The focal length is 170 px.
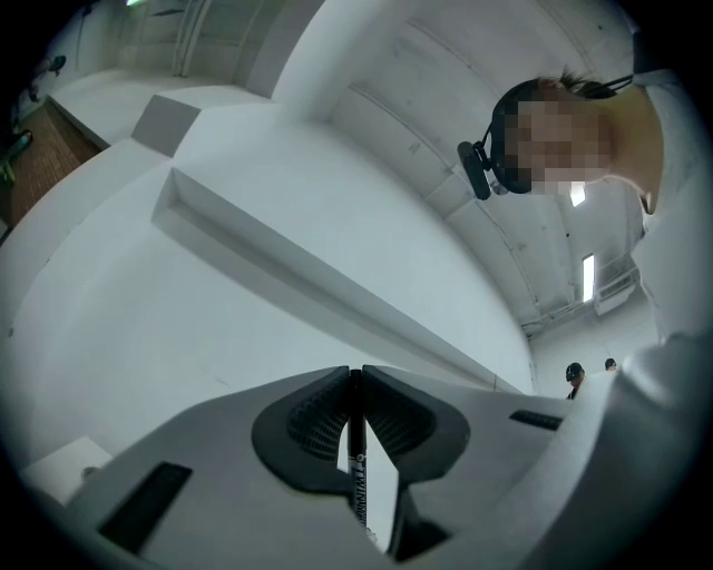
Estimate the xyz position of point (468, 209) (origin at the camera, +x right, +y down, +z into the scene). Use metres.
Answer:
(1.343, -0.889, 1.673)

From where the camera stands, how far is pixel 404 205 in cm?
124.6

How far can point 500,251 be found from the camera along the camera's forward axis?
1883 millimetres

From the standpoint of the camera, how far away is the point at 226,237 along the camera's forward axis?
538mm

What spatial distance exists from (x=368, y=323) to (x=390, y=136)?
71.98 inches

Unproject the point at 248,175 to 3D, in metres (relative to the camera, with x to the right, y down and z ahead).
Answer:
(-0.408, -0.425, 0.521)

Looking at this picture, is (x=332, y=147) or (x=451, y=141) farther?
(x=451, y=141)

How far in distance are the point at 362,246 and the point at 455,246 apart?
1.367 m

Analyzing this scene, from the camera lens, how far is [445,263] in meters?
1.176

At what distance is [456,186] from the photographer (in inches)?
60.22

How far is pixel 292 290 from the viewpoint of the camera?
61.1cm

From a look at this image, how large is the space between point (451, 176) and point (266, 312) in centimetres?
201.1

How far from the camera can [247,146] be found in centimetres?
58.7

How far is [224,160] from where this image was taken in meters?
0.481

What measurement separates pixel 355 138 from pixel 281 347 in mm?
2021

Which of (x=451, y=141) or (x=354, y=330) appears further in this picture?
(x=451, y=141)

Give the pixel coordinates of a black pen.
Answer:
(358, 461)

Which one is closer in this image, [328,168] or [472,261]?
[328,168]
